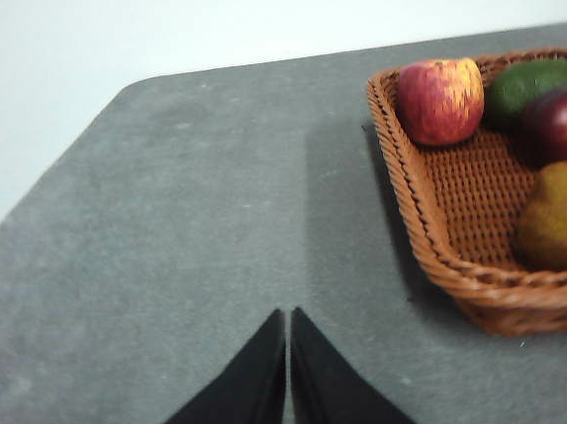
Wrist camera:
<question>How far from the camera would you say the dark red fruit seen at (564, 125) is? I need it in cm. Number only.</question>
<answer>30.7</answer>
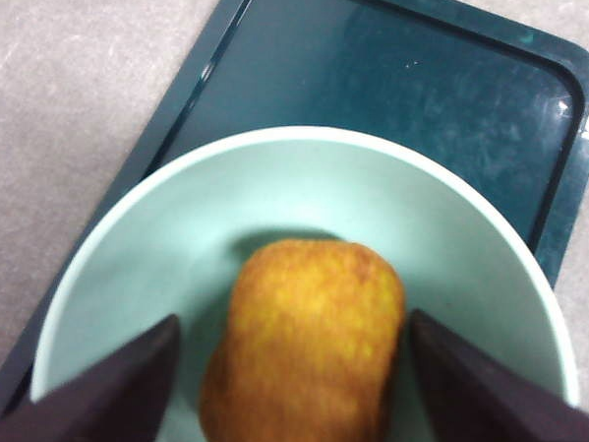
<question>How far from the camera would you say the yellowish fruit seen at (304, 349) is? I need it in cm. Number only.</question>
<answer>10.9</answer>
